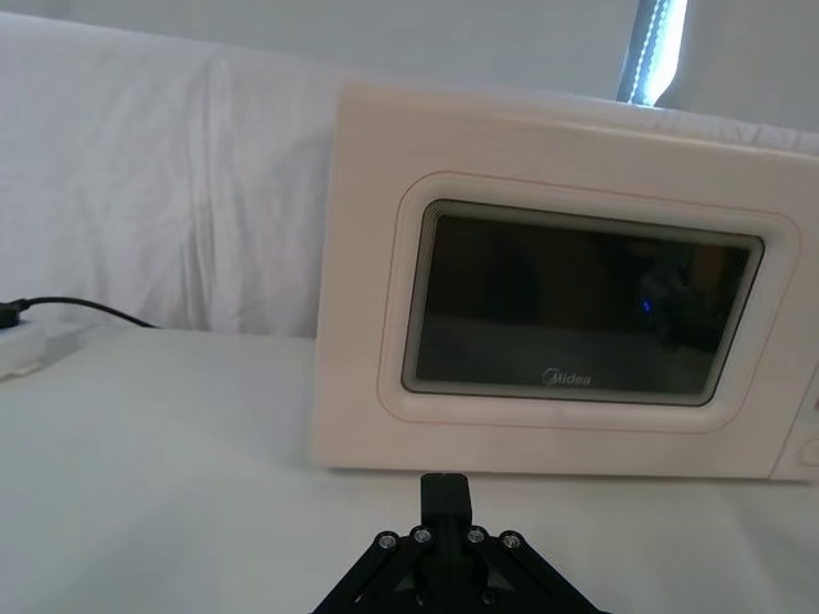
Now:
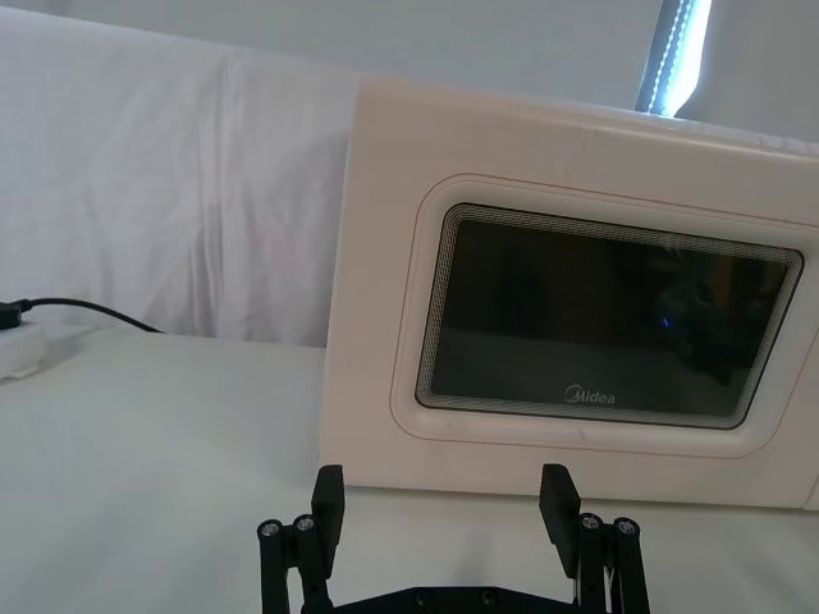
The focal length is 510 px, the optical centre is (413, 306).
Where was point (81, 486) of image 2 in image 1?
[87, 475]
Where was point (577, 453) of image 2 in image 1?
[555, 432]
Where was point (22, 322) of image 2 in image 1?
[21, 321]
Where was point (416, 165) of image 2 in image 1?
[396, 165]
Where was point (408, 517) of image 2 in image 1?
[398, 496]
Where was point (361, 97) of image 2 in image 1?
[342, 102]
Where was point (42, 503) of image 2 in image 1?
[52, 491]
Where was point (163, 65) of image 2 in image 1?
[150, 66]
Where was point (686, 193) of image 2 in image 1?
[651, 185]
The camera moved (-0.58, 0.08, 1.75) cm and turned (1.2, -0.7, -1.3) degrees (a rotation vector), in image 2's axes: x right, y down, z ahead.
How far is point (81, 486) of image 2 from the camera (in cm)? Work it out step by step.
In image 1: (87, 475)
Lens distortion: small
Corrected for the turn = (87, 475) rotated by (-1.2, 0.7, 1.3) degrees = (90, 478)
Parallax in x = 90 - 81 = 9 px, too small to triangulate
Estimated depth ≈ 30.2 cm
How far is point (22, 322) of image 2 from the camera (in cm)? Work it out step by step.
In image 1: (21, 321)
Lens distortion: small
Corrected for the turn = (21, 321) rotated by (-1.2, 0.7, 1.3) degrees = (30, 323)
Parallax in x = 30 - 22 = 8 px, too small to triangulate
Estimated depth ≈ 43.5 cm
